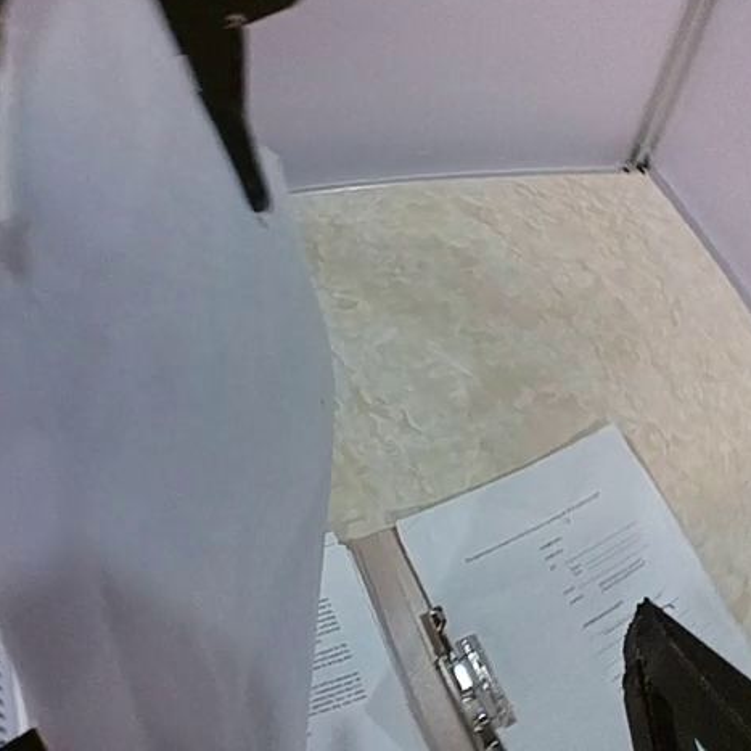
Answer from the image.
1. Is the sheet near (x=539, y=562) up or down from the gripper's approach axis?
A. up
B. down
B. down
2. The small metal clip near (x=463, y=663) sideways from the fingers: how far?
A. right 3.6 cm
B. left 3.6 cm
A. right 3.6 cm
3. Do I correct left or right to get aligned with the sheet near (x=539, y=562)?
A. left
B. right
B. right
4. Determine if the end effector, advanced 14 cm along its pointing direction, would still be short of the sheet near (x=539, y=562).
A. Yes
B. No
A. Yes
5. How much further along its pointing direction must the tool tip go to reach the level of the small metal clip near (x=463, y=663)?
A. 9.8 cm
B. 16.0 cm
B. 16.0 cm
